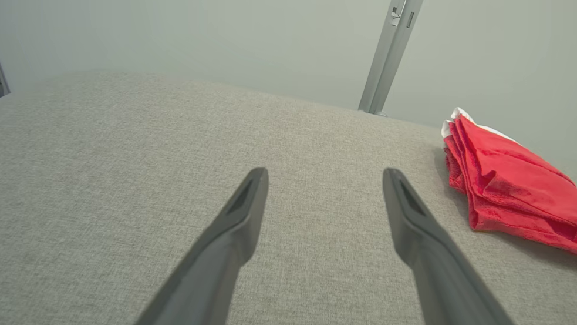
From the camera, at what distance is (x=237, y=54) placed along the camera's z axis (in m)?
0.722

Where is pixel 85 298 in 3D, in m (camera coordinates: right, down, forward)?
(-0.117, 0.079, 0.172)

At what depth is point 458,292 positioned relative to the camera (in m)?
0.058

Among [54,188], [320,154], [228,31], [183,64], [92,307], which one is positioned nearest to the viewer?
[92,307]

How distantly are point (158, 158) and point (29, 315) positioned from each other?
0.471ft

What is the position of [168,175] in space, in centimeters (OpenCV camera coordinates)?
(-10.3, 1.1, 25.6)

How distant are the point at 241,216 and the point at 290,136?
0.257 m

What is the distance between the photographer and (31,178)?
237mm

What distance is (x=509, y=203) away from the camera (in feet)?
0.768

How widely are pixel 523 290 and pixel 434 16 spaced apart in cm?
63.7

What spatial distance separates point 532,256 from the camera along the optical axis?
0.232 metres

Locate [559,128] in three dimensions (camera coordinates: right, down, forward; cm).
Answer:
(79.2, -10.0, 74.4)

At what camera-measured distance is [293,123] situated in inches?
14.37

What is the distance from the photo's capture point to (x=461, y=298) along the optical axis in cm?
5.7

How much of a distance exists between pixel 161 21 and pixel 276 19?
274 millimetres

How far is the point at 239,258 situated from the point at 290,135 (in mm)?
263

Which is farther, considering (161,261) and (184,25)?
(184,25)

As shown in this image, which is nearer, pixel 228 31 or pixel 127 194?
pixel 127 194

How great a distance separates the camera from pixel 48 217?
211 mm

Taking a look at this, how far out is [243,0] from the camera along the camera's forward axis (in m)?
0.651

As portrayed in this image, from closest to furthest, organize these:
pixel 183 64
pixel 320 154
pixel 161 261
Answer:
1. pixel 161 261
2. pixel 320 154
3. pixel 183 64

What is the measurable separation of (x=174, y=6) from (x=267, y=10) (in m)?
0.214

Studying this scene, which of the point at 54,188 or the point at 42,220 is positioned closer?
the point at 42,220
